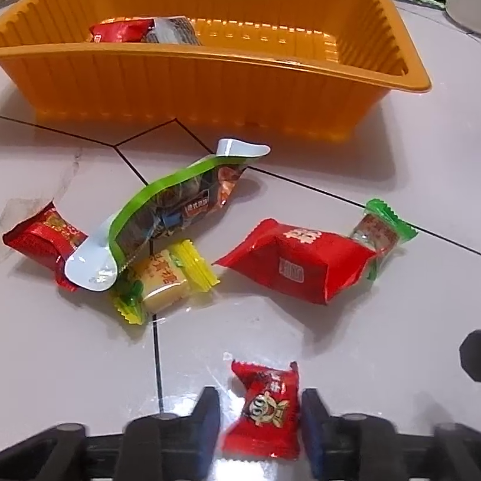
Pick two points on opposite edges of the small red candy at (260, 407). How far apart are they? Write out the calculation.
Physical span ≈ 3.4 cm
Edge pixels: (260, 457), (261, 365)
Span in the image = √((261 − 260)² + (457 − 365)²) = 92 px
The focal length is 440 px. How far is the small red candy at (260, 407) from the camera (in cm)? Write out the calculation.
Depth = focal length × physical span / span in the image = 440 × 3.4 / 92 = 16.3 cm
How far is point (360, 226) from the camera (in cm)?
21.4
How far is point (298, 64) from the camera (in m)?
0.198
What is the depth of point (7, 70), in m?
0.213
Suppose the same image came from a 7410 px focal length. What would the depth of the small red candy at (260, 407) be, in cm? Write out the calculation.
Depth = focal length × physical span / span in the image = 7410 × 3.4 / 92 = 273.8 cm
